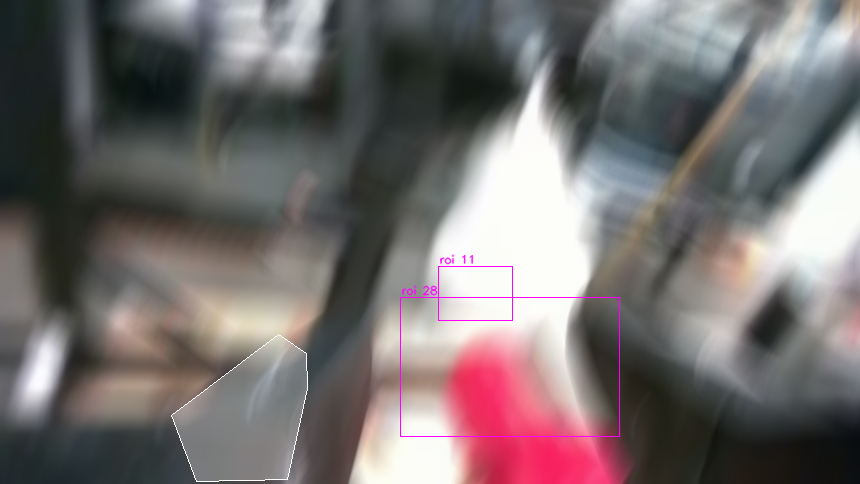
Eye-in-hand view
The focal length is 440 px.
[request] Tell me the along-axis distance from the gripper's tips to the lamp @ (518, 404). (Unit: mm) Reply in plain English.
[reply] 95 mm in the pointing direction.
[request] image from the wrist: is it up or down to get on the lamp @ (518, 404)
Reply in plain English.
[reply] Move the hand down.
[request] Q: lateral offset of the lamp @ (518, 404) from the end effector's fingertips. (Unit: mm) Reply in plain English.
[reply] 32 mm to the right, approximately.
